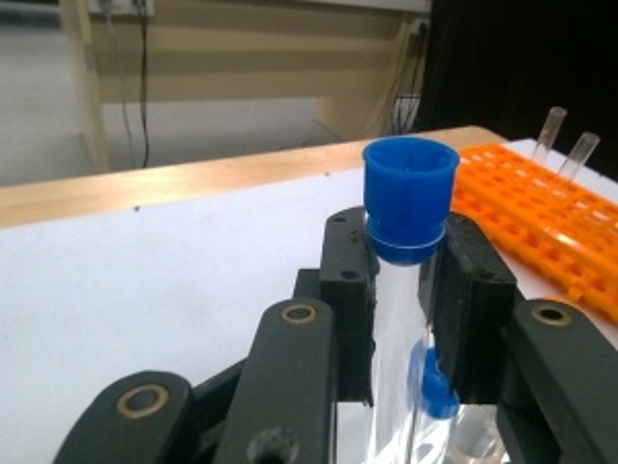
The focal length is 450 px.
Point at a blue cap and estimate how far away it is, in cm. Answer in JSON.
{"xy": [397, 226], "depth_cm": 8.9}
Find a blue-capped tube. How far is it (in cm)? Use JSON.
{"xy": [409, 181], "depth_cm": 8.3}
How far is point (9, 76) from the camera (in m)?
2.313
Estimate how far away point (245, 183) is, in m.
0.490
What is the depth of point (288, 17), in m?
1.559
